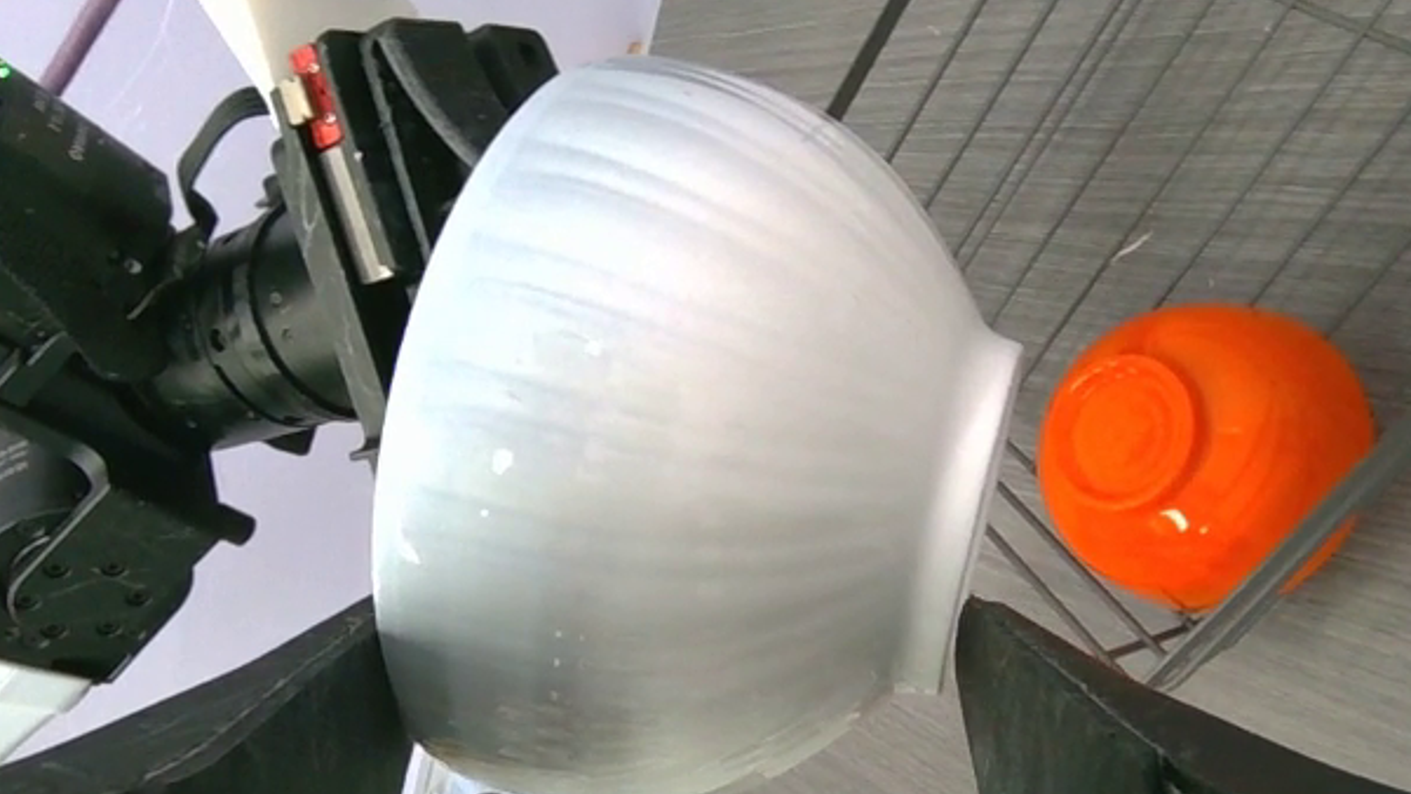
Is the orange bowl located at column 1210, row 414's pixel x-coordinate greater than half the image width?
A. no
B. yes

B

To set a sponge in the opposite half of the image from the orange bowl located at column 1210, row 414, should the robot put it in the left or right half?
A. left
B. right

A

